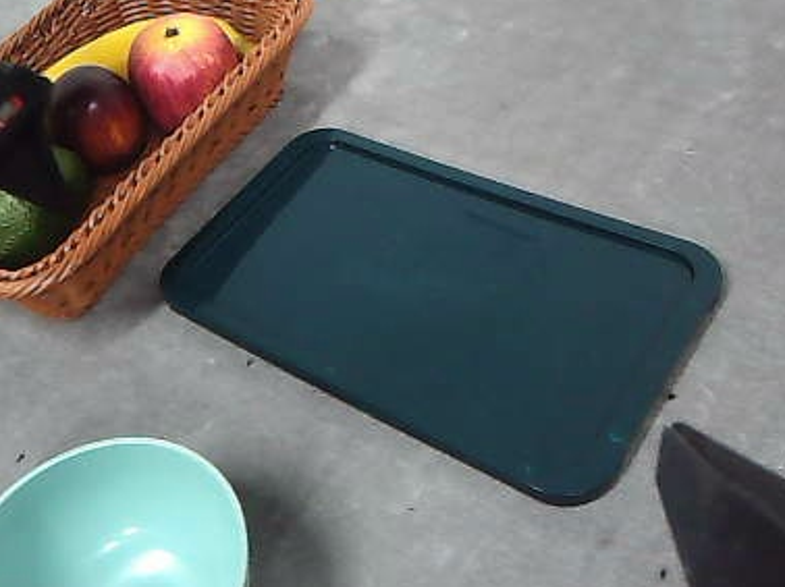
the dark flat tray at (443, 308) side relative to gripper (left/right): right
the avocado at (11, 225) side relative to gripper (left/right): left
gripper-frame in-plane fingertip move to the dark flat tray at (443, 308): right by 6.7 centimeters / down by 14.0 centimeters
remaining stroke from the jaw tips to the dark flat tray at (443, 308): 33.1 centimeters
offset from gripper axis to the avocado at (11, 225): left by 17.1 centimeters / down by 11.6 centimeters
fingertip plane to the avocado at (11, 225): 39.1 centimeters
